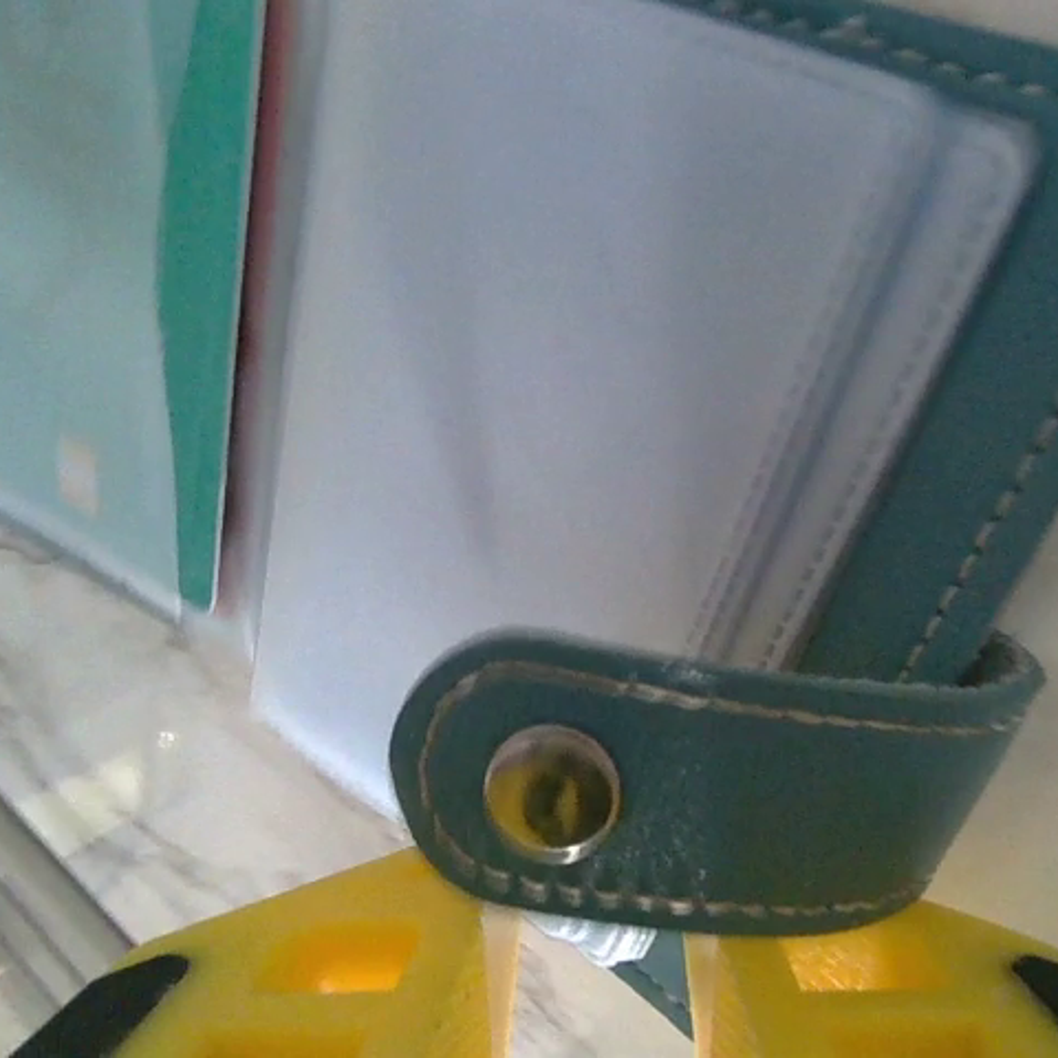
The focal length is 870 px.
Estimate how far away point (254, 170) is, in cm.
10.1
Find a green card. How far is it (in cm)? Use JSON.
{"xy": [69, 265], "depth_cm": 12.0}
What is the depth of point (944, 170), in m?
0.06
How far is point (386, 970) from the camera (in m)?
0.07
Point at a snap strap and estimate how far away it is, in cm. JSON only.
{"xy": [774, 761], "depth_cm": 5.9}
